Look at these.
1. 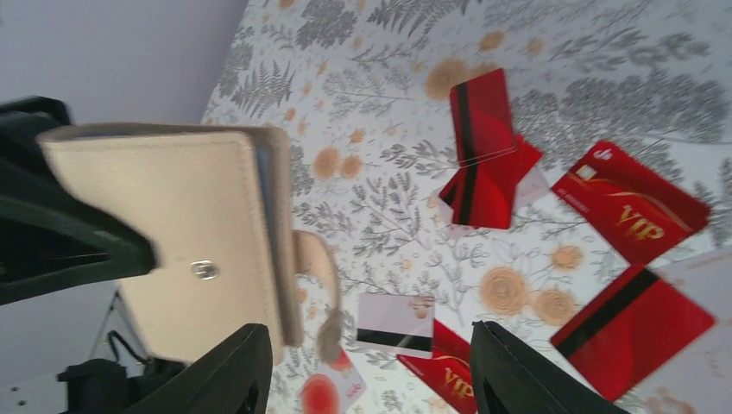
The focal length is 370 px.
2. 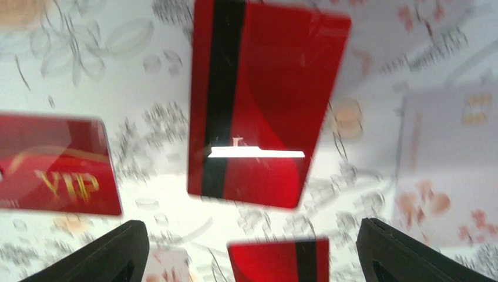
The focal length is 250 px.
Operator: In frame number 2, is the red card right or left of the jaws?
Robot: left
